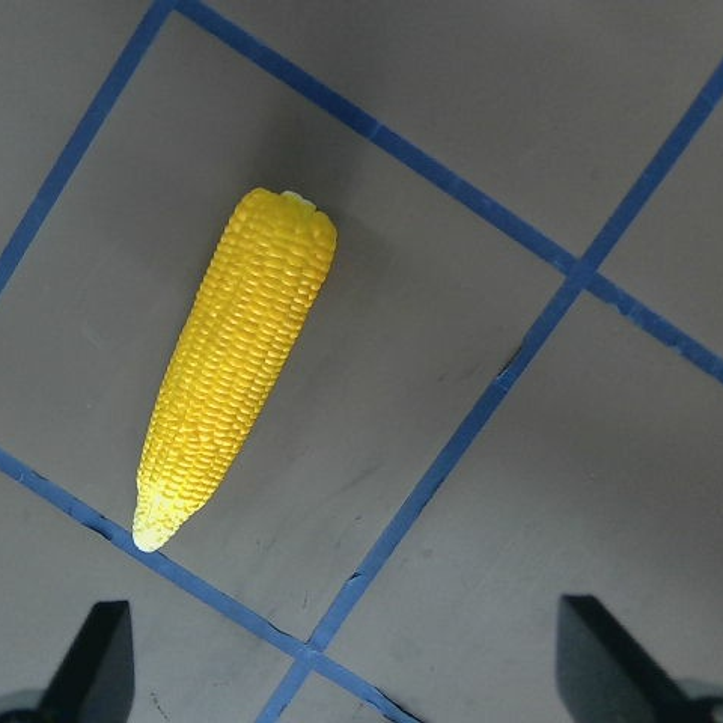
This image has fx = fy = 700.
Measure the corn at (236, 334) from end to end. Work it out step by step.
Real size ≈ 18.2 cm
Opposite edges: (138, 548), (300, 198)
Apparent size = √((300 - 138)² + (548 - 198)²) = 386 px
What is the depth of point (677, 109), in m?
0.323
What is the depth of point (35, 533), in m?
0.362
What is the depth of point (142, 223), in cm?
34.0
